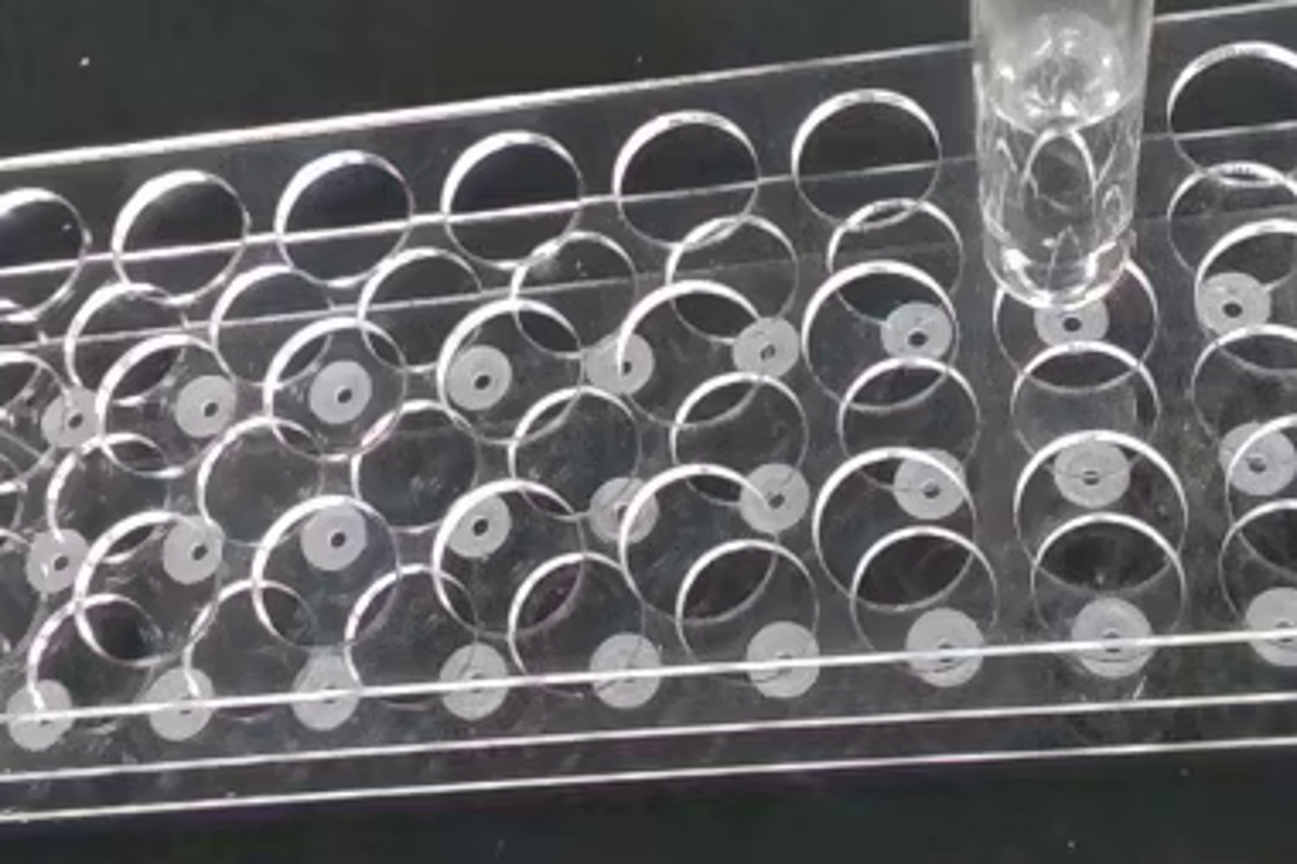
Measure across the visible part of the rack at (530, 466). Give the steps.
True size ≈ 11.2 cm
Edges: (437, 107), (522, 782)
Size in the image = √((522 − 437)² + (782 − 107)²) = 680 px
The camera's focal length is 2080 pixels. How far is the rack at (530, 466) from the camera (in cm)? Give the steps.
Depth = focal length × true size ÷ size in the image = 2080 × 11.2 ÷ 680 = 34.3 cm
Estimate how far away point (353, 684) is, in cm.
32.1
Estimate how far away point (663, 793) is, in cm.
30.6
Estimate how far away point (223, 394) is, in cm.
34.7
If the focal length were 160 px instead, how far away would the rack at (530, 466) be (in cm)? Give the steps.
Depth = focal length × true size ÷ size in the image = 160 × 11.2 ÷ 680 = 2.6 cm
